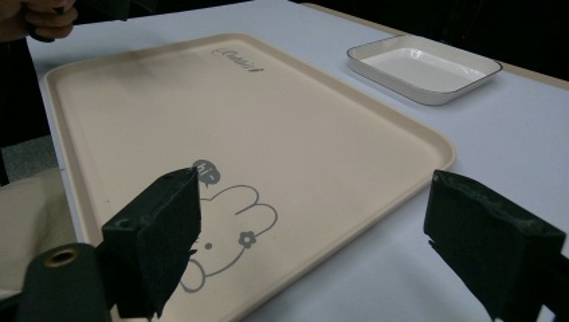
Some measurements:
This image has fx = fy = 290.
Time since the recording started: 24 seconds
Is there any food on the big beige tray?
No, there is no food on the beige tray.

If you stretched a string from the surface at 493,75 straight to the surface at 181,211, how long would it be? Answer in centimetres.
39.9 centimetres

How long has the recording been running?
The recording has been running for 24 seconds.

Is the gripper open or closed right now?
The gripper is open.

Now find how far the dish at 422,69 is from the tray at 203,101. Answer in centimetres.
28.4 centimetres

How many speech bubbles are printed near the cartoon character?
There is one speech bubble.

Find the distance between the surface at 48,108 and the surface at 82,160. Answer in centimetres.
10.3 centimetres

